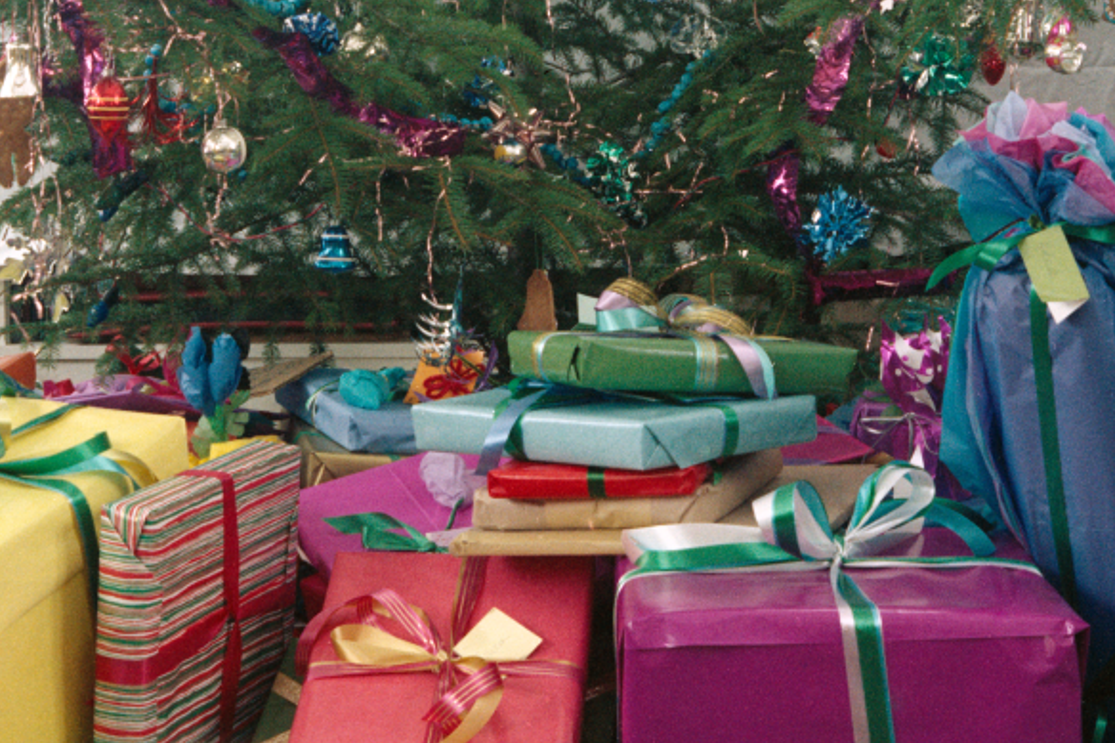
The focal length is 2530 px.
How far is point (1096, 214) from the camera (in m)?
2.188
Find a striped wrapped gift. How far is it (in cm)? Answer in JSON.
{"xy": [191, 614], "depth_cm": 224.4}
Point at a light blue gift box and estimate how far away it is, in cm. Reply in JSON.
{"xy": [615, 426], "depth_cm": 225.6}
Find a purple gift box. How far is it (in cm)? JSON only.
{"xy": [799, 736], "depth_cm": 205.0}
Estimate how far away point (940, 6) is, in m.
2.627
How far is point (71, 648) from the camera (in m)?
2.226
